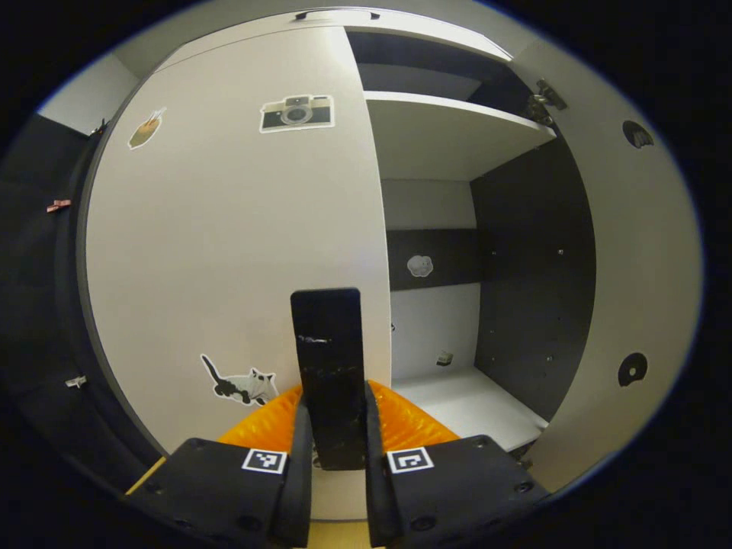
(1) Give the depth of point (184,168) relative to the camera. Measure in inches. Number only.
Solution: 4.7
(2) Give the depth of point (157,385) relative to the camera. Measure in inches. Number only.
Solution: 4.9
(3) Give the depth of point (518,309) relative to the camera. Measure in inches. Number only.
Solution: 13.8
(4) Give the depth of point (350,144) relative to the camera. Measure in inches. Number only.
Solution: 5.4
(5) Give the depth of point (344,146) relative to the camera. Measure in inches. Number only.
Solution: 5.4
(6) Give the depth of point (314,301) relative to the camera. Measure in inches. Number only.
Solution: 3.9
